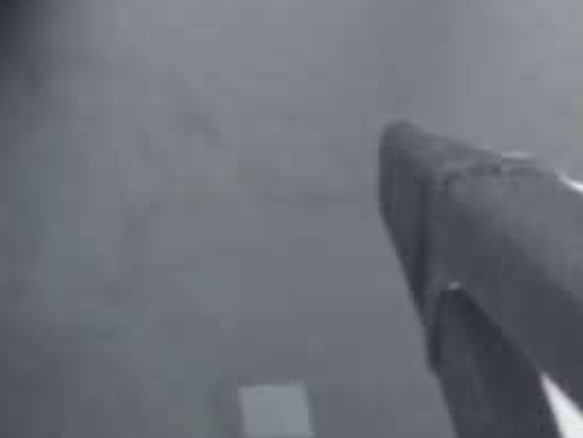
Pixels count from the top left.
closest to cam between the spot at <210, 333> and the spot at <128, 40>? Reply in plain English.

Should be the spot at <210, 333>.

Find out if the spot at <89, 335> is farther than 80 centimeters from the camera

No

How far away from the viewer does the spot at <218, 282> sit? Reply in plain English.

Maybe 42.6 centimeters.

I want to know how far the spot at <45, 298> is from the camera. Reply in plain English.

I'd say 41.0 centimeters.

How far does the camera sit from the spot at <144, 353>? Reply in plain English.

Roughly 40.1 centimeters from the viewpoint.

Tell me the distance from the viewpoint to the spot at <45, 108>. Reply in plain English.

47.5 centimeters, roughly.

